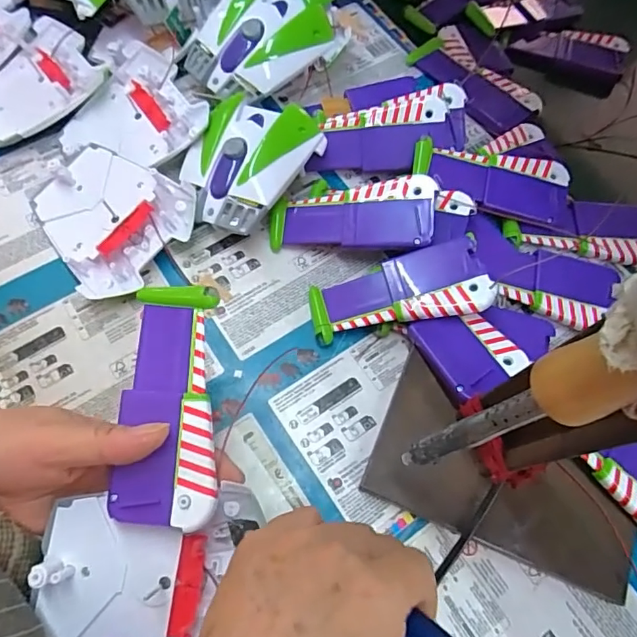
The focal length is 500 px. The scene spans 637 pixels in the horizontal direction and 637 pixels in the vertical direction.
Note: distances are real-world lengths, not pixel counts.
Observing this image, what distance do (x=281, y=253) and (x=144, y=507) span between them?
0.661 feet

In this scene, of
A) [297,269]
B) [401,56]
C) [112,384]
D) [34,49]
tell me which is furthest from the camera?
[401,56]

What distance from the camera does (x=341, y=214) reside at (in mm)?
364

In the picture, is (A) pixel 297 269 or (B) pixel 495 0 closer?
(A) pixel 297 269

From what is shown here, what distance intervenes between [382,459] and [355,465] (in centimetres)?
2.1

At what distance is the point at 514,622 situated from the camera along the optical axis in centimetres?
28.8

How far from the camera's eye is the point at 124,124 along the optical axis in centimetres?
39.3

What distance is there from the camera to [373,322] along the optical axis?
341mm

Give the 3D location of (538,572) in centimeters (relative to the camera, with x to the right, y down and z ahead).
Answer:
(13.1, 15.0, 29.8)

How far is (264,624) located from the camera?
0.16 metres

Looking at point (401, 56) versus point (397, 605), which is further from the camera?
point (401, 56)

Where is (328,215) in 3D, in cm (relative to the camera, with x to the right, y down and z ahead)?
(0.7, -7.5, 36.7)

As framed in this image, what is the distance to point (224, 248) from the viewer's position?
377mm

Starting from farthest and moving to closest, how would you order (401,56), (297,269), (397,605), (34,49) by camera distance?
(401,56), (34,49), (297,269), (397,605)

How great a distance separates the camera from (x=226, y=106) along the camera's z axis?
0.40 meters

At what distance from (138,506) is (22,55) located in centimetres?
38.1

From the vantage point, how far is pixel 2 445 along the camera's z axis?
0.772 ft

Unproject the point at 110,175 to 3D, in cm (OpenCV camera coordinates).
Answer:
(-15.3, -10.5, 36.8)

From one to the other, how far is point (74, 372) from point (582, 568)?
1.098ft

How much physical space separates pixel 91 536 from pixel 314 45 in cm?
38.5

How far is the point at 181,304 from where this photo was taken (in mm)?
269

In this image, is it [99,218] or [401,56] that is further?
[401,56]

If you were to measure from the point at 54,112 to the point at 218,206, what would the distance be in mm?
157
